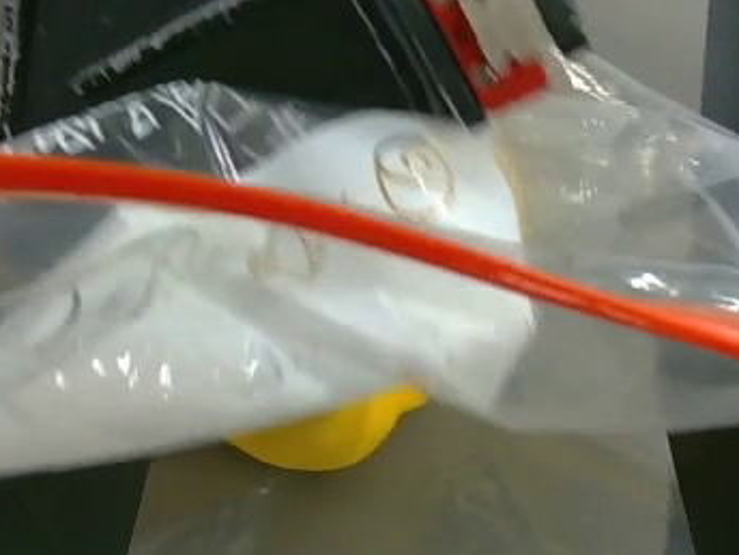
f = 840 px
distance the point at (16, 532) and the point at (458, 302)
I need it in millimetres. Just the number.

58

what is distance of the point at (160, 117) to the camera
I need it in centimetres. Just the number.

8.6

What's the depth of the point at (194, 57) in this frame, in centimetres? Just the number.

11.0

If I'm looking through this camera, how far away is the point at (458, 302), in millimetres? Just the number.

81

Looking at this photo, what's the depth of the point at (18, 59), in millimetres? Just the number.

117

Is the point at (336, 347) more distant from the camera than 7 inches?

No

